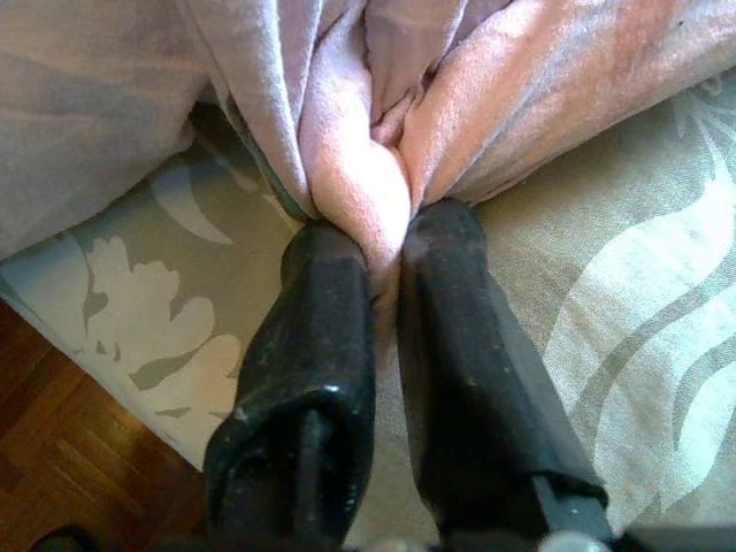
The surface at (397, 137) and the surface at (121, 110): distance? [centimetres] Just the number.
4.9
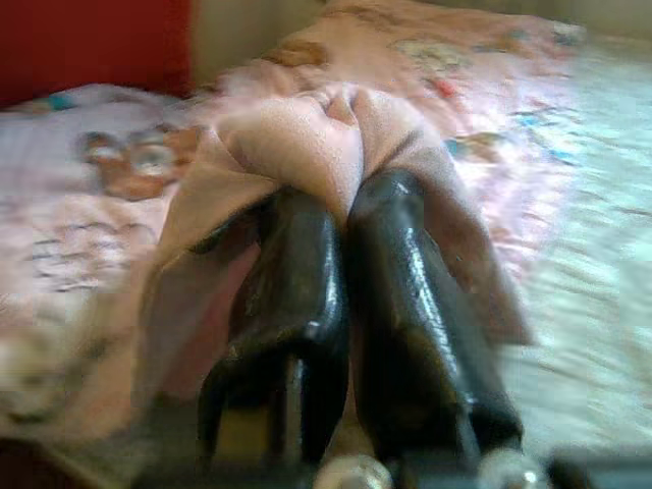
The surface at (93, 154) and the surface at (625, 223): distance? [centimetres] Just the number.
87.5
